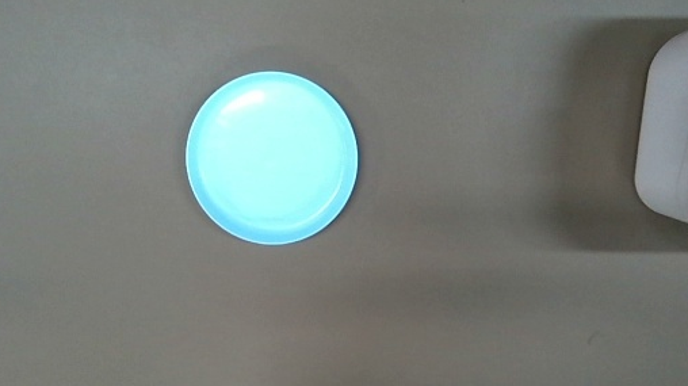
Q: Could you tell me whether the blue plate at 271,146 would fit into a gap 30 centimeters wide? (Y/N)
A: Y
Q: Depth estimate for the blue plate at 271,146, please. Answer in cm.
A: 57.9 centimeters
